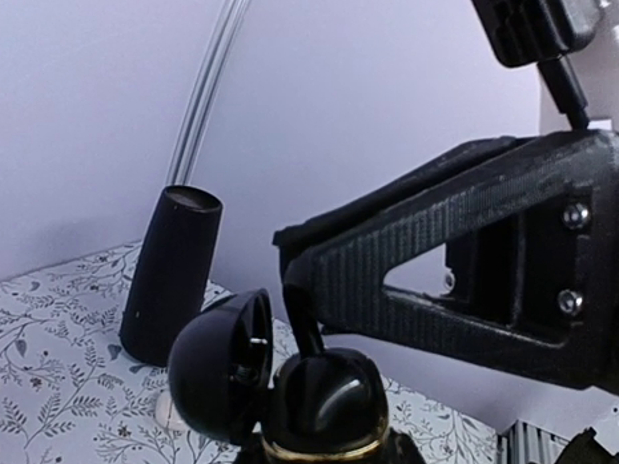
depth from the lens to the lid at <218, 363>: 0.077 m
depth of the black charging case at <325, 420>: 0.071 m
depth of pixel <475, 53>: 0.598 m
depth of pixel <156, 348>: 0.511 m
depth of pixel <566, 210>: 0.096 m
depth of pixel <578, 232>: 0.095 m
